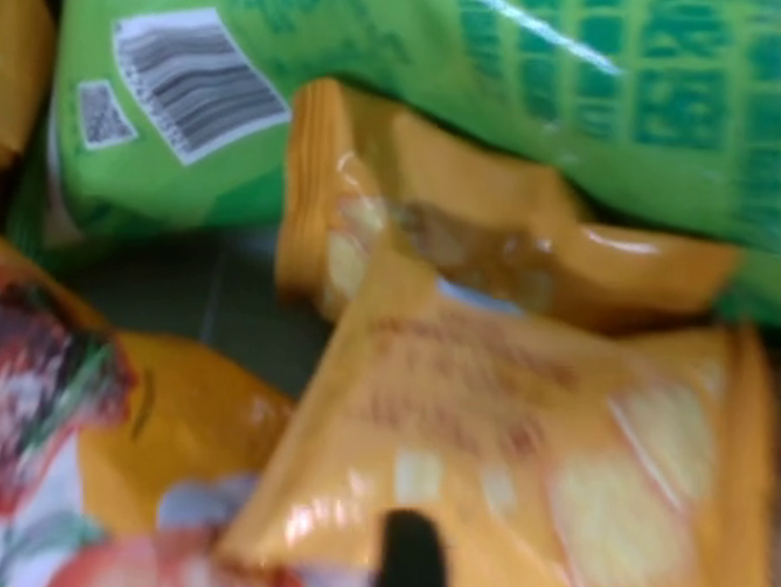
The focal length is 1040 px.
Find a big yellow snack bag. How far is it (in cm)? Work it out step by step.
Position in the image: (589, 471)
Opposite edges: (297, 411), (767, 530)
Size in pixels = √((767 - 297)² + (530 - 411)²) = 485 px
Physical size ≈ 7.9 cm
Distance from the camera = focal length × physical size / size in pixels = 1040 × 7.9 / 485 = 16.9 cm
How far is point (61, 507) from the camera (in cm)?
17.8
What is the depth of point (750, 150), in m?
0.177
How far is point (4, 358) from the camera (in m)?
0.194
